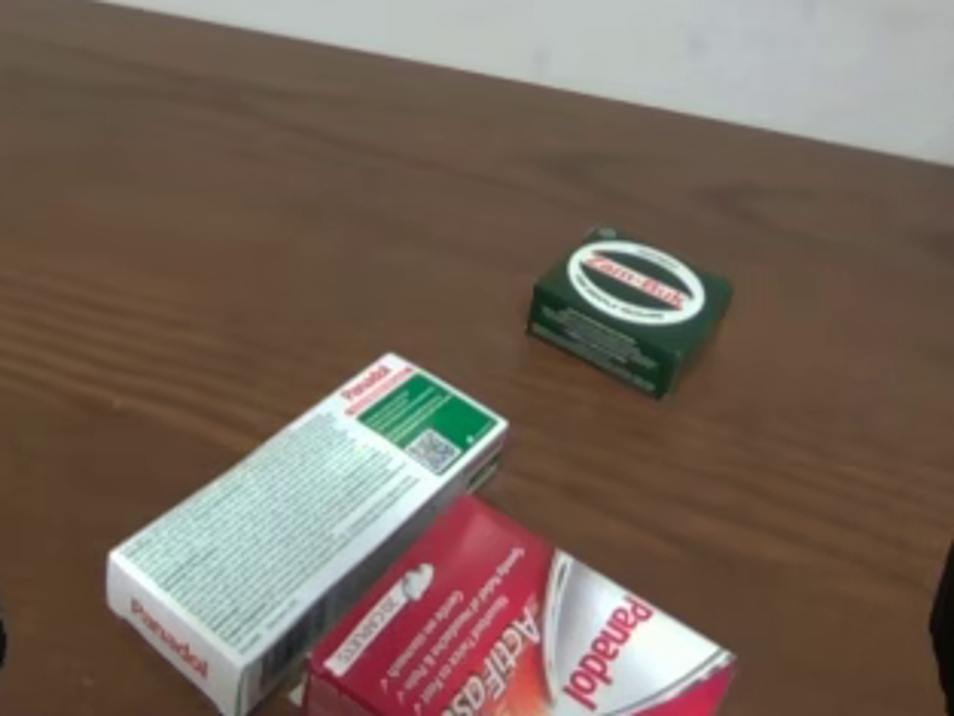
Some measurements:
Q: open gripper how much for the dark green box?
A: Maybe 64 millimeters.
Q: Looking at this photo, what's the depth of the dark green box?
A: It's about 383 millimeters away.
